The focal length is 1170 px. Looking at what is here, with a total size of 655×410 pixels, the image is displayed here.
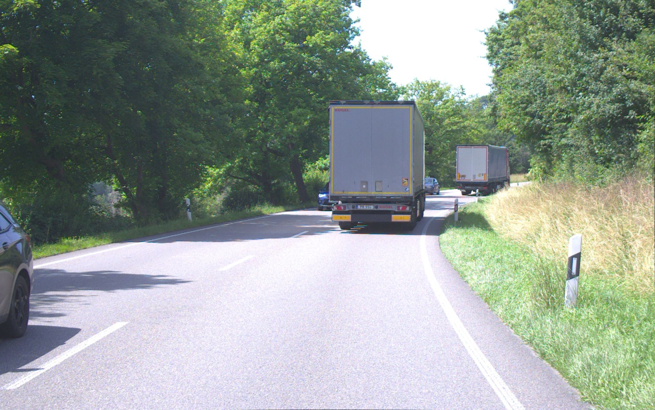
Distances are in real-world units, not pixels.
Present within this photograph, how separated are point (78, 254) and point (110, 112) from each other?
1164cm

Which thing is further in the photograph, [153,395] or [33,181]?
[33,181]

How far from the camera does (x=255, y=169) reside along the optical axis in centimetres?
6654

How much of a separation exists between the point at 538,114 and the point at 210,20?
1398 cm

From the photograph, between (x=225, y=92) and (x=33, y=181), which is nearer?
(x=33, y=181)

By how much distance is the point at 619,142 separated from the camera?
33.5 m

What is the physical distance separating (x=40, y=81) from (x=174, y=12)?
5.02 metres

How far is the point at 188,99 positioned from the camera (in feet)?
154

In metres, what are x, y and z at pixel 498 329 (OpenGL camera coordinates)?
(1.87, -1.38, -12.62)

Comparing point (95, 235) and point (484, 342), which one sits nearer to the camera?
point (484, 342)

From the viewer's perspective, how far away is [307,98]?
61748mm

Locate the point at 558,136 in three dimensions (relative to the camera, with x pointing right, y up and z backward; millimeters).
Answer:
(8819, 2403, -44203)

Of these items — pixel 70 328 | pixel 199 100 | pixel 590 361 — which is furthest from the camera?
pixel 199 100

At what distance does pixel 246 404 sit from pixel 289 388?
665 mm

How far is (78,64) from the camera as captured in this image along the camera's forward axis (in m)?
32.9

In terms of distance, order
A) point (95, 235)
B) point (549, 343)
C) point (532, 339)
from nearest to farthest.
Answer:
point (549, 343)
point (532, 339)
point (95, 235)

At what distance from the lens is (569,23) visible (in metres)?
37.2

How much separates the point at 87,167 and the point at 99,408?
33.4 m

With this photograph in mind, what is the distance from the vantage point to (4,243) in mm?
10480

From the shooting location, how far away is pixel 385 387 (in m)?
8.87

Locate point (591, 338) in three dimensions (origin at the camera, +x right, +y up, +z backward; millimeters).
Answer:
(2234, -1143, -9823)

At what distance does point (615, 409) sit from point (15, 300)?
5.76 m

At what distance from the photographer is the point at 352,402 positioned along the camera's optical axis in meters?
8.29
